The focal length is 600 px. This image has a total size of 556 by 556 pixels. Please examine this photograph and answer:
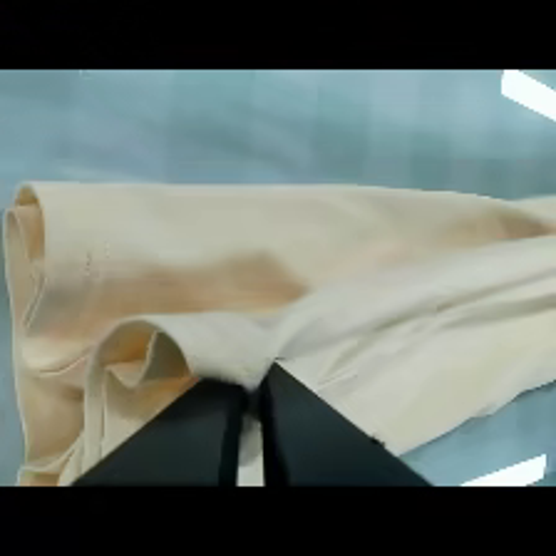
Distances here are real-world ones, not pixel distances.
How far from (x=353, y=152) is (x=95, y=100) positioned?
0.444 feet

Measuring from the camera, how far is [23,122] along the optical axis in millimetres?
193

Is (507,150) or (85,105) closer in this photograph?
(85,105)

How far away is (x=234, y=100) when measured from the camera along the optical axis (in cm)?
24.8

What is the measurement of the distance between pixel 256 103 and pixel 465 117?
0.527ft

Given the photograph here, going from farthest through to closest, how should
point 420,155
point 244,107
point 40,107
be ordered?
point 420,155 > point 244,107 > point 40,107

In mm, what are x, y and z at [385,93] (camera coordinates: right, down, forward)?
(65, -100, 307)

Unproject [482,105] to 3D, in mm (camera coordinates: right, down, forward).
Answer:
(138, -113, 368)

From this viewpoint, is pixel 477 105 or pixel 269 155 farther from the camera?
pixel 477 105

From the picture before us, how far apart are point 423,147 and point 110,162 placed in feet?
0.618

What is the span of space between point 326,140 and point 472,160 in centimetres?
12.7

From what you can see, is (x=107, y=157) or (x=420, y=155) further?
(x=420, y=155)

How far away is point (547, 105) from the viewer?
42.7 centimetres

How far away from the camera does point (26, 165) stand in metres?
0.195

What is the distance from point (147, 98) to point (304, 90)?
0.081m

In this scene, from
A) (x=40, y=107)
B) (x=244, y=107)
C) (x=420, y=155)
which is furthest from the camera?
(x=420, y=155)

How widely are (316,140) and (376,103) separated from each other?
4.6cm

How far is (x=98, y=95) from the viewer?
0.209 metres

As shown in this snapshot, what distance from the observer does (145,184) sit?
215 mm

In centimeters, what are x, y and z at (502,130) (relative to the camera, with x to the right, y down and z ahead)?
(15.7, -10.1, 38.4)

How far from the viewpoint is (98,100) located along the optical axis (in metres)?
0.209

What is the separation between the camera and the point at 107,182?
0.214m

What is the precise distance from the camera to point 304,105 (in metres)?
0.271
